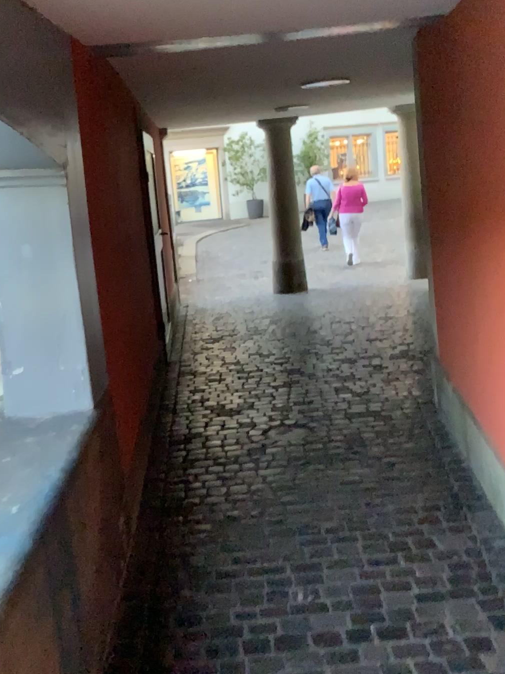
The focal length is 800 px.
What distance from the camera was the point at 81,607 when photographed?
7.48 feet

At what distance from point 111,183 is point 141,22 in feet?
3.69

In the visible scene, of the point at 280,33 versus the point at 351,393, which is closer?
the point at 280,33

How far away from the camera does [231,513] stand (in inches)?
135

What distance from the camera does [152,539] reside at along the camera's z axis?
323cm

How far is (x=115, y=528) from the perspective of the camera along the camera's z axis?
2.95 metres

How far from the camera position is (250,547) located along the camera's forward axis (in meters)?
3.11

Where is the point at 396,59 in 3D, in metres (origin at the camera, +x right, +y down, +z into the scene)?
(0.72, -1.37, 3.92)

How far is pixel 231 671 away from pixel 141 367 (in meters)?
1.98

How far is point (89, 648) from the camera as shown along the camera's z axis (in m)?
2.35

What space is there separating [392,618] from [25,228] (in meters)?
1.73

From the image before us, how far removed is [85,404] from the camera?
2759mm

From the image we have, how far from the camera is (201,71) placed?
4208 millimetres

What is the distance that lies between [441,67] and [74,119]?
5.23ft

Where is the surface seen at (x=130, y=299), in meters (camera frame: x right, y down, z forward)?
(-0.60, -0.18, 3.93)

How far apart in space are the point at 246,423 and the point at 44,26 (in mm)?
2714

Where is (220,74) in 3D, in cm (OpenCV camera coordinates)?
(-18, -144, 429)

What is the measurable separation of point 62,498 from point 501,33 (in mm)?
1803

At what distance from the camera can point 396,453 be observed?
400cm
